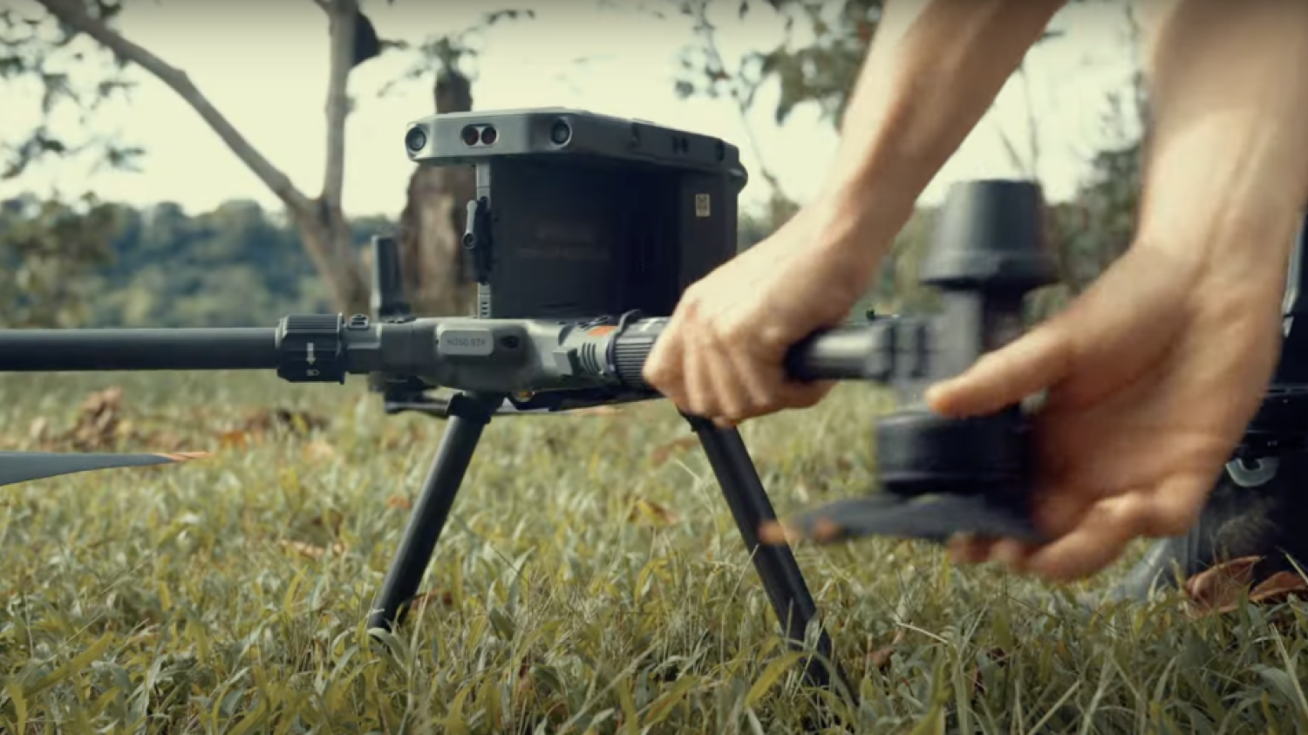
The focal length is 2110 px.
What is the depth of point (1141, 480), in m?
1.160
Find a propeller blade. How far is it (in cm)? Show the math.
Location: (909, 520)
Edge pixels: (766, 530), (1027, 517)
Apparent size = √((1027 - 766)² + (530 - 517)²) = 261 px
True size ≈ 14.7 cm
Distance = focal length · true size / apparent size = 2110 · 14.7 / 261 = 118.8 cm
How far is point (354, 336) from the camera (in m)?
1.655
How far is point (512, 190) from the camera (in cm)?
164.9
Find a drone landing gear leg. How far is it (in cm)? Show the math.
Location: (766, 556)
Edge pixels: (703, 420), (852, 695)
Apparent size = √((852 - 703)² + (695 - 420)²) = 313 px
True size ≈ 25.1 cm
Distance = focal length · true size / apparent size = 2110 · 25.1 / 313 = 169.2 cm
